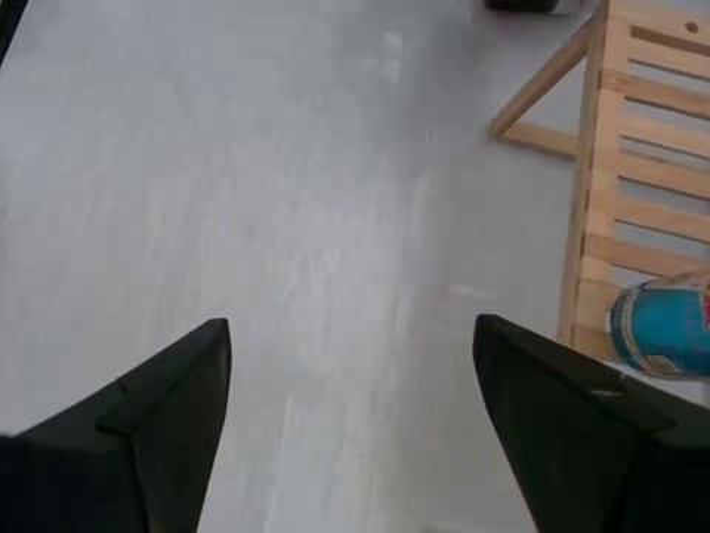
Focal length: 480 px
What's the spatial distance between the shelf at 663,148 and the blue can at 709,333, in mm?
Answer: 158
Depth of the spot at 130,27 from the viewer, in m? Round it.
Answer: 0.45
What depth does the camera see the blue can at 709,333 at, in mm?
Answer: 212
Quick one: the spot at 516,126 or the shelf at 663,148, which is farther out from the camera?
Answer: spot at 516,126
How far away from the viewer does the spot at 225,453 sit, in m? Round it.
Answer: 0.38
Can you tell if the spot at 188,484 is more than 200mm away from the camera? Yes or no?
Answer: no
